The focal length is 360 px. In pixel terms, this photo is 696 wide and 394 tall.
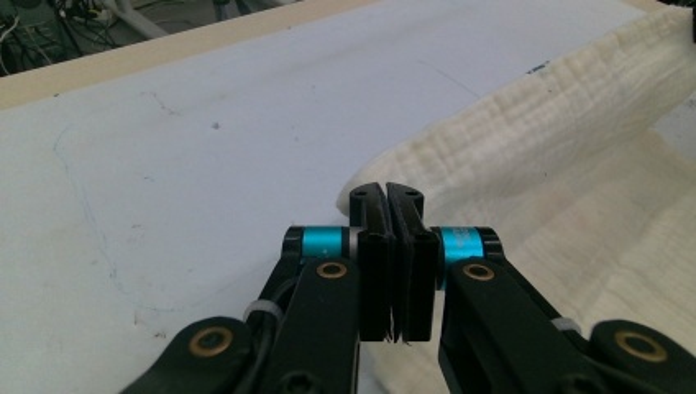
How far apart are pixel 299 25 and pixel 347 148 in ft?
0.57

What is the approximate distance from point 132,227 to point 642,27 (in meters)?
0.31

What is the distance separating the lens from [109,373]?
0.501 feet

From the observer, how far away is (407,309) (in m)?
0.08

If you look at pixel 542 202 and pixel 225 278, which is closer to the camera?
pixel 225 278

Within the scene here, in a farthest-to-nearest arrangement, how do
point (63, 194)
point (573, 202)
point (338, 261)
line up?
1. point (573, 202)
2. point (63, 194)
3. point (338, 261)

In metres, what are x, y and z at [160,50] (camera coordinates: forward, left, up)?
(0.312, 0.166, 0.130)

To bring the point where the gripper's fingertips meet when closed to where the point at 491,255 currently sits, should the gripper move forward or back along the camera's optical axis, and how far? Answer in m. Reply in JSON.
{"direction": "back", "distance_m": 0.031}

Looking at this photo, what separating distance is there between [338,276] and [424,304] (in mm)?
23

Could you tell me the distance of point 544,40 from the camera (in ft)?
1.22

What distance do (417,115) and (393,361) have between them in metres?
0.18

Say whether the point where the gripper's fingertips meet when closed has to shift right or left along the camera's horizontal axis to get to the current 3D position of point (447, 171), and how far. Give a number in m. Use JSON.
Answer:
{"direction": "right", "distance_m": 0.035}

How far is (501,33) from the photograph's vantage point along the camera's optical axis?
37.2cm

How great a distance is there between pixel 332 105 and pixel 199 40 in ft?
0.49

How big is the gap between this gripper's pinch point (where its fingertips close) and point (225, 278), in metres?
0.11

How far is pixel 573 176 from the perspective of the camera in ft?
0.81

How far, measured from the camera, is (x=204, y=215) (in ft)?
0.67

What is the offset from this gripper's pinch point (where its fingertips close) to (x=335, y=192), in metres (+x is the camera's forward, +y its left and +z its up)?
(0.110, 0.018, 0.010)

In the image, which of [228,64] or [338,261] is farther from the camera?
[228,64]

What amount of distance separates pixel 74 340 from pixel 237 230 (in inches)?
3.42

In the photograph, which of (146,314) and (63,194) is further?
(63,194)

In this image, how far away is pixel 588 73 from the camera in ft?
0.62

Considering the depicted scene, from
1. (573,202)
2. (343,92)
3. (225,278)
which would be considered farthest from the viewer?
(343,92)

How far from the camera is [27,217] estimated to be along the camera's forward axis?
0.20 metres

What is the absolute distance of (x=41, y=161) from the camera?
22.0 cm

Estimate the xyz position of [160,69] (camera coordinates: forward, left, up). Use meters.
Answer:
(0.286, 0.152, 0.103)

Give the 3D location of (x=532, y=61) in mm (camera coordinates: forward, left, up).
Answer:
(343, -178, 131)
